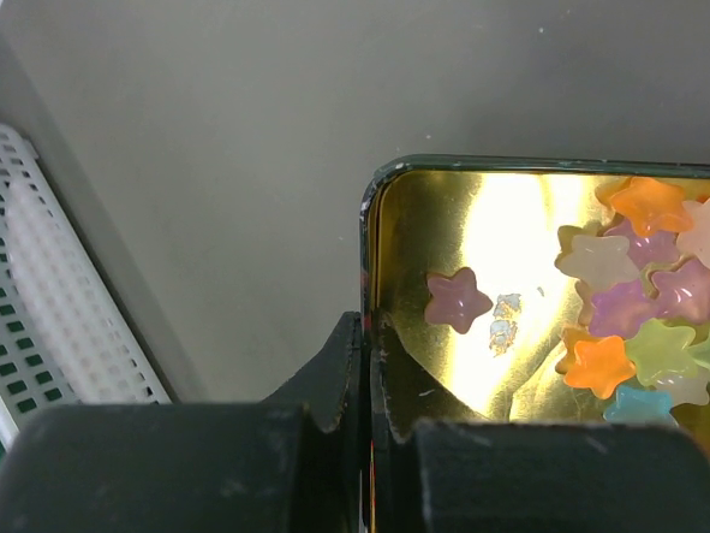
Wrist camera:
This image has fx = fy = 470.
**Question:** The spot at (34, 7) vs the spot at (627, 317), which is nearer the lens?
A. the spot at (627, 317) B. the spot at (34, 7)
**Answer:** A. the spot at (627, 317)

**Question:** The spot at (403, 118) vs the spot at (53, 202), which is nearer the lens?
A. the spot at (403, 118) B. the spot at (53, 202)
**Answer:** A. the spot at (403, 118)

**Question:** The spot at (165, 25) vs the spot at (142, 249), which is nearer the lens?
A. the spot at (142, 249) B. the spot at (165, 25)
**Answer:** B. the spot at (165, 25)

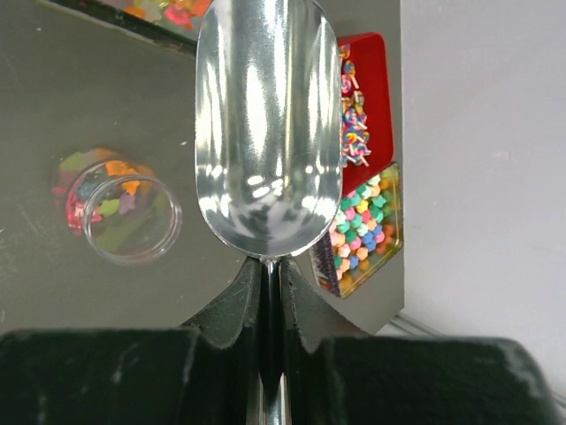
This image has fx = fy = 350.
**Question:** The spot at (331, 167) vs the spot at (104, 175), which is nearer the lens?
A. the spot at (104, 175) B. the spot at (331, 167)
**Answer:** B. the spot at (331, 167)

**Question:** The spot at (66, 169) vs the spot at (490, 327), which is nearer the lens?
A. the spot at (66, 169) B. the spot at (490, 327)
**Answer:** A. the spot at (66, 169)

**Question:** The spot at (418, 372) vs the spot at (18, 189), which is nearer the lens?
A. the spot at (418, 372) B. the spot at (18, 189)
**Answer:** A. the spot at (418, 372)

